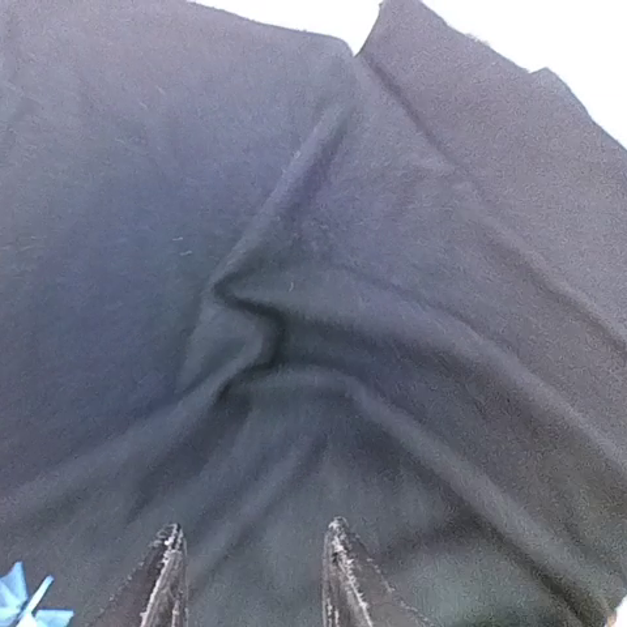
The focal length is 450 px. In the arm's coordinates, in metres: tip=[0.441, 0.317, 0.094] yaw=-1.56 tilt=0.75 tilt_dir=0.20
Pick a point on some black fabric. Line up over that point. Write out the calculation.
Black fabric: at (174, 261)
Spot straight below the gripper: (287, 497)
Gap right in the image ≈ -0.049 m
Gap up in the image ≈ 0.105 m
Image right, in the arm's axes = (cos(yaw), sin(yaw)) = (cos(-1.56), sin(-1.56)) = (0.011, -1.000)
Image up, in the arm's axes = (-sin(yaw), cos(yaw)) = (1.000, 0.011)
Move = gap right · image right + gap up · image up = -0.049 · (0.011, -1.000) + 0.105 · (1.000, 0.011) = (0.104, 0.050) m
Target = tip + move = (0.441, 0.317) + (0.104, 0.050) = (0.545, 0.367) m
Distance to move = √(0.104² + 0.050²) = 0.115 m
Lined up to begin with (within 0.02 m)? 0.115 ≥ 0.02, so no
